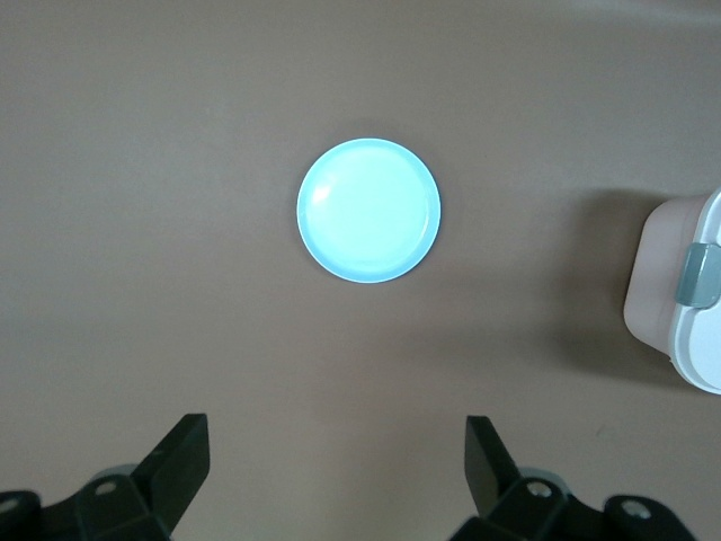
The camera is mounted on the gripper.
In the wrist camera image, what side-to-side and up-down translation aligns the tool tip with the box at pixel column 682, row 299 in cm?
Answer:
33.7 cm to the right, then 1.3 cm up
lateral offset of the light-blue plate at pixel column 368, row 212 from the gripper fingers in cm?
Answer:
1.6 cm to the right
